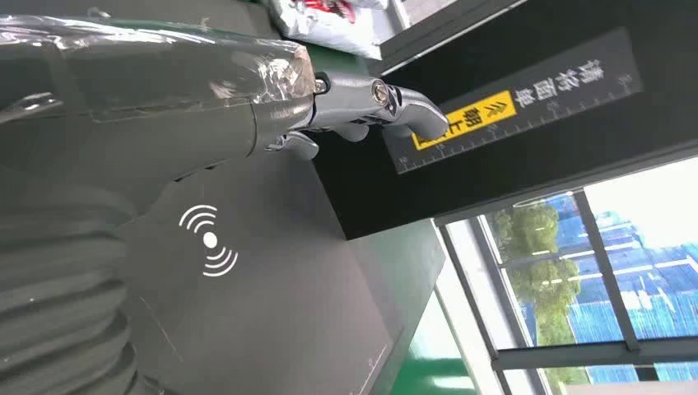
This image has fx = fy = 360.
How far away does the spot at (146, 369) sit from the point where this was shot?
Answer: The depth is 19.5 cm.
